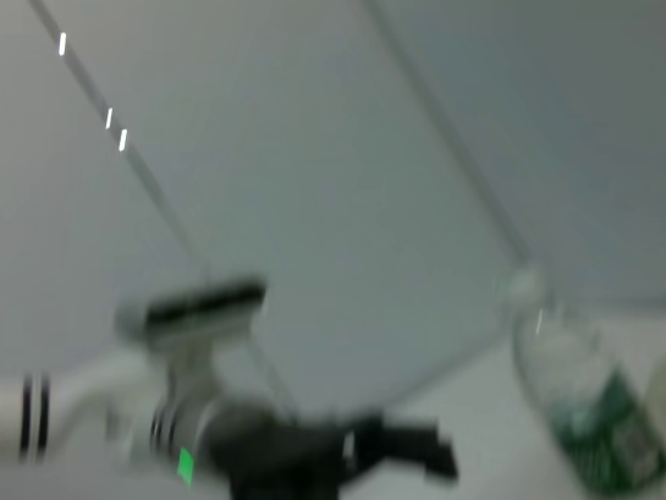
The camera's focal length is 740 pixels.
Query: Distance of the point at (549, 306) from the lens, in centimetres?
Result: about 44.2 cm
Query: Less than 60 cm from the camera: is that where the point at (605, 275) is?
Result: no
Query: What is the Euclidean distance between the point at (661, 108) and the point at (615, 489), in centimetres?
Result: about 34.0 cm
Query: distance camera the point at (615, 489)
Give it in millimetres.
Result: about 440 mm
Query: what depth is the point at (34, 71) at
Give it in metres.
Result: about 0.825 m
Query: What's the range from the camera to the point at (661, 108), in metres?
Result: about 0.627 m
